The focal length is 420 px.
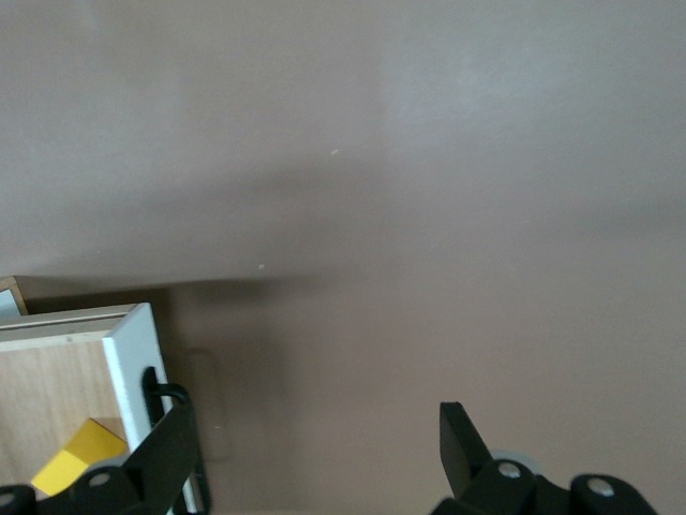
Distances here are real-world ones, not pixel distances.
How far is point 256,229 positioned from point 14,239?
0.301 m

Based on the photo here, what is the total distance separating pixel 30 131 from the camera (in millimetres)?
459

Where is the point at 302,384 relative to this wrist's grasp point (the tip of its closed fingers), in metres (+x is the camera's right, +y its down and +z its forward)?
(-0.044, 0.100, 0.364)

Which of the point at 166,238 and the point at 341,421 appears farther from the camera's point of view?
the point at 341,421

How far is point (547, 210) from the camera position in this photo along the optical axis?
0.444 m

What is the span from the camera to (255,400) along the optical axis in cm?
53.9

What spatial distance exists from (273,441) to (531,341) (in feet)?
1.166

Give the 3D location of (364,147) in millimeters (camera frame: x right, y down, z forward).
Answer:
(20, -118, 440)

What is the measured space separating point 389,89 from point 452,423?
0.368 m

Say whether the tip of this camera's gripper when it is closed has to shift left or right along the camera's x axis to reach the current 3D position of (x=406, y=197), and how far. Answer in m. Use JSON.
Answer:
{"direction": "right", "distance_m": 0.077}

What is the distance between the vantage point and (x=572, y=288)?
18.39 inches

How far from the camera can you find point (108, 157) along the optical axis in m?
0.461

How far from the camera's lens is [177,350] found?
20.66 inches

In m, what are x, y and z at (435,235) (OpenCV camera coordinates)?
(0.100, -0.026, 0.461)

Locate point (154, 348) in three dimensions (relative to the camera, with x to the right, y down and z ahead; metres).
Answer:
(-0.194, 0.090, 0.420)

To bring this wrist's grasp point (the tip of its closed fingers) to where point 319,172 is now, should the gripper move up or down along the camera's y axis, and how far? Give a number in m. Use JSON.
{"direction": "up", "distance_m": 0.154}

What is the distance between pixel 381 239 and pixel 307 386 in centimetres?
21.3

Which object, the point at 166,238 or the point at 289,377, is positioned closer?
the point at 166,238

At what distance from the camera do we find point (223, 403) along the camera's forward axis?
544 mm

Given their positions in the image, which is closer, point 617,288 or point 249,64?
point 249,64

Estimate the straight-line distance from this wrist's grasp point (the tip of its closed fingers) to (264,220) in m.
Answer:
0.333

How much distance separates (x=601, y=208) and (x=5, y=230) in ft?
2.251

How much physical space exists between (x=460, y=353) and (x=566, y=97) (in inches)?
11.86

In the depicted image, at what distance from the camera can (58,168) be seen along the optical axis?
0.469 metres

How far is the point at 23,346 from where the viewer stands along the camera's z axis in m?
0.354
